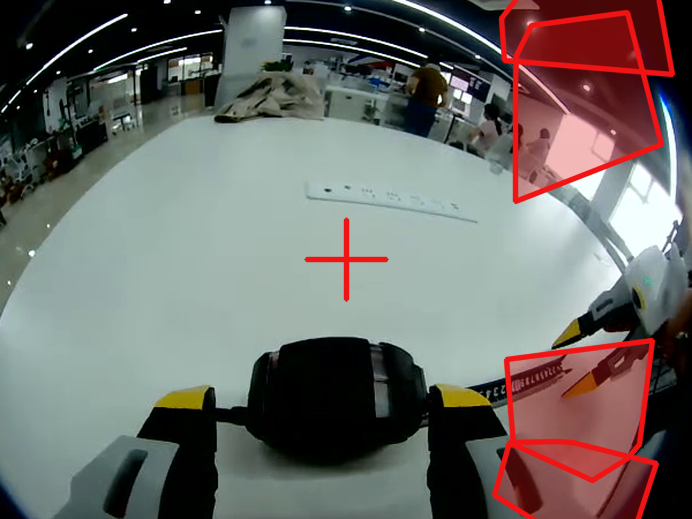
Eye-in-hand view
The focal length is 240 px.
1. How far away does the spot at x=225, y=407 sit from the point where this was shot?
Somewhere near 12.4 centimeters.
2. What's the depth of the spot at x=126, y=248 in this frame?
Around 19.4 centimeters.
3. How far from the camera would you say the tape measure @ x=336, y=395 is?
7.0 centimeters or so.
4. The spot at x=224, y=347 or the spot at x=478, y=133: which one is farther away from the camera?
I think the spot at x=478, y=133.
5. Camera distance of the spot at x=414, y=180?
That's 45.9 centimeters.
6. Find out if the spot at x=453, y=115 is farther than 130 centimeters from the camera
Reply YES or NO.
YES
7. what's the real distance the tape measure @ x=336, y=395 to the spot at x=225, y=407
Just about 10.7 centimeters.
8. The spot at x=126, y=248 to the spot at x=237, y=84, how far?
Close to 94.4 centimeters.
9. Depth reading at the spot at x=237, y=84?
Around 76.1 centimeters.
